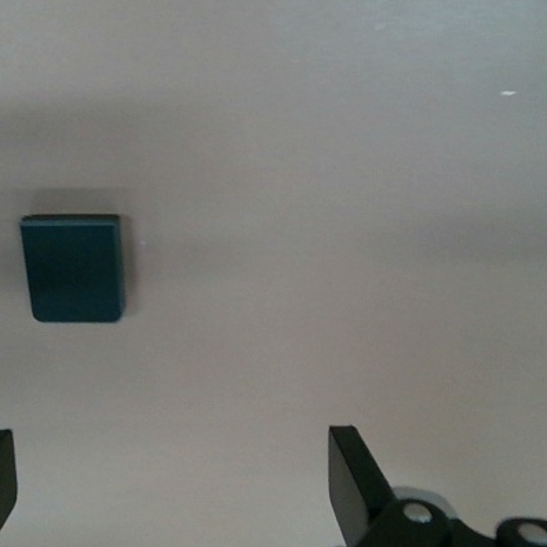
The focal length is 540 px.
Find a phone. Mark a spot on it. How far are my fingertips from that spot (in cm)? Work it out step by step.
Where the fingertips would meet: at (172, 437), depth ≈ 16.4 cm
Phone: at (76, 269), depth ≈ 39.3 cm
Forward = object depth - fingertip depth = 39.3 - 16.4 = 22.9 cm
Right of the fingertips ≈ -8.6 cm
Down from the fingertips ≈ -4.1 cm
Distance = sqrt(forward^2 + right^2 + down^2) = sqrt(22.9^2 + (-8.6)^2 + (-4.1)^2) = 24.8 cm
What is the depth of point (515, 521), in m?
0.099
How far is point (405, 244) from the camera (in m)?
0.392
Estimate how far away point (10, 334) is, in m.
0.435
